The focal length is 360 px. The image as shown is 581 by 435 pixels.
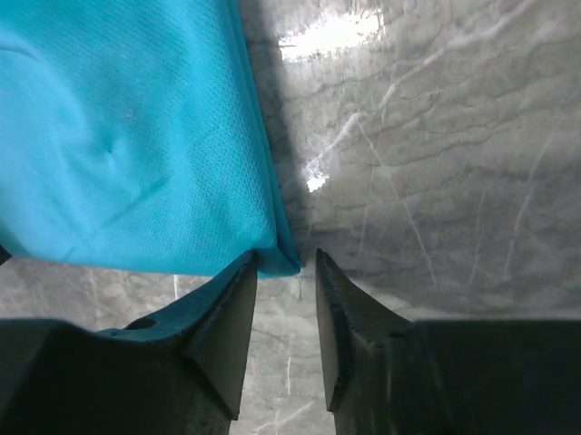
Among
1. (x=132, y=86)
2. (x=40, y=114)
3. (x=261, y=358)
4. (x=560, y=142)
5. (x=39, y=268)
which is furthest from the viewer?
(x=39, y=268)

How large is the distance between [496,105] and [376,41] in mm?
40

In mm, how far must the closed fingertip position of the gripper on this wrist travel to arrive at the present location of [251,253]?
16

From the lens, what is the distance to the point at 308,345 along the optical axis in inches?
6.99

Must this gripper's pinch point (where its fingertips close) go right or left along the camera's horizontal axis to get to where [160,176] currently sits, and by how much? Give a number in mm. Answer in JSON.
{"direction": "left", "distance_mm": 52}

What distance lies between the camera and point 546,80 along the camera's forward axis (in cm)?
9.4

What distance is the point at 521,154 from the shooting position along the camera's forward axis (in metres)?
0.104

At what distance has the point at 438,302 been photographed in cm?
13.5

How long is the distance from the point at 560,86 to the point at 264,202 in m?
0.097

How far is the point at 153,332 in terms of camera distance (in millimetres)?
66

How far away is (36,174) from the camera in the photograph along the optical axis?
182 mm

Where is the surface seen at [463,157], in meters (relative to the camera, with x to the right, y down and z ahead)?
(0.052, -0.018, 0.111)

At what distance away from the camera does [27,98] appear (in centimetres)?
15.9

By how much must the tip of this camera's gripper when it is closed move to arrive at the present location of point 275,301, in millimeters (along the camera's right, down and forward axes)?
(-5, 23, 25)

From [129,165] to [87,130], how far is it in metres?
0.021

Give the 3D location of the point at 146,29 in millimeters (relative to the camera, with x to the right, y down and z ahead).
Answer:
(-52, -64, 121)

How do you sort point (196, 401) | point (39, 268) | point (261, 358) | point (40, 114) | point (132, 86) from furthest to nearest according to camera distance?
point (39, 268), point (261, 358), point (40, 114), point (132, 86), point (196, 401)

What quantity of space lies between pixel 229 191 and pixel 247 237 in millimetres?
20

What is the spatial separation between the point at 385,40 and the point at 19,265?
33.0cm

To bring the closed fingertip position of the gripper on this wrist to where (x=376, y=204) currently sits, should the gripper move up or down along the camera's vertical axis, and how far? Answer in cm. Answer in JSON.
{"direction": "up", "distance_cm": 2.3}

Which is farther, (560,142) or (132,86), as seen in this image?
(132,86)

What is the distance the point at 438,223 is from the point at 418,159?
0.024 m

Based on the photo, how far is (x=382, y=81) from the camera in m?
0.112

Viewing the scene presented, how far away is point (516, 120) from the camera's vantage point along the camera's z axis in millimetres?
101

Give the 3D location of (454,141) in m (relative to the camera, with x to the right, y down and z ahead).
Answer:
(0.049, -0.023, 0.110)

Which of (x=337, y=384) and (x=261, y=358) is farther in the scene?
(x=261, y=358)

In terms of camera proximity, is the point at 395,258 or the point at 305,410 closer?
the point at 395,258
